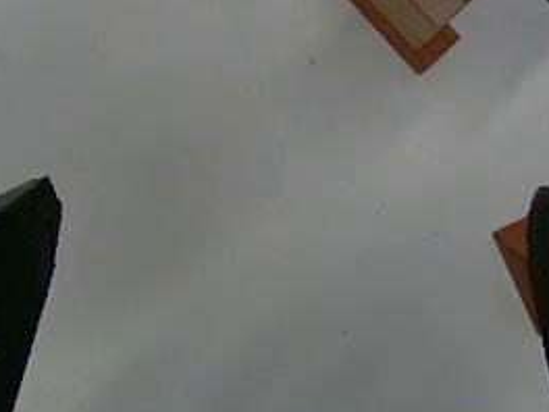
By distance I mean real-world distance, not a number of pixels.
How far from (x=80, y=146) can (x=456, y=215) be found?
7.82 inches

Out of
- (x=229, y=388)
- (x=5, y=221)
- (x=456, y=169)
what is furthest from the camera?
(x=456, y=169)

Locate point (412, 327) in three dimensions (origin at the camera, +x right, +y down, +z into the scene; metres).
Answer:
(0.070, 0.061, 0.419)

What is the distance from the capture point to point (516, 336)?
43.2cm

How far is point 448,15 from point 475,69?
7.2cm

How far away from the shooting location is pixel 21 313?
140 millimetres

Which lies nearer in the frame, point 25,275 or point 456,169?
point 25,275

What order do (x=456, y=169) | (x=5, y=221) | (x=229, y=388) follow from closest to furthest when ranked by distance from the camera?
(x=5, y=221) → (x=229, y=388) → (x=456, y=169)

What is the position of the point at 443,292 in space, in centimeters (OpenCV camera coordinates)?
(8.8, 4.4, 42.7)

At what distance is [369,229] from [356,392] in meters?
0.080

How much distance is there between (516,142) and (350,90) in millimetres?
101

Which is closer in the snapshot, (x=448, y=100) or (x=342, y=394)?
(x=342, y=394)

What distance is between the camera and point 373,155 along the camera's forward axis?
43.4 centimetres

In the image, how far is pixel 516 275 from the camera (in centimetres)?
43.5

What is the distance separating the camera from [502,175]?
1.472ft

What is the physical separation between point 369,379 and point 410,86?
15.8 centimetres

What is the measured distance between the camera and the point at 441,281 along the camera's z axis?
1.404ft

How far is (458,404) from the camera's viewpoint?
41.7 centimetres

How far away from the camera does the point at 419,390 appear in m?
0.414

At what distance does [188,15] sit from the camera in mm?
425

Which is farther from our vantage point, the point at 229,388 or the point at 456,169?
the point at 456,169

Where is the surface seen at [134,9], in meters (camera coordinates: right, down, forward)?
(-0.073, -0.102, 0.419)

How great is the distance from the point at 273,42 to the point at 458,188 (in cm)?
12.8
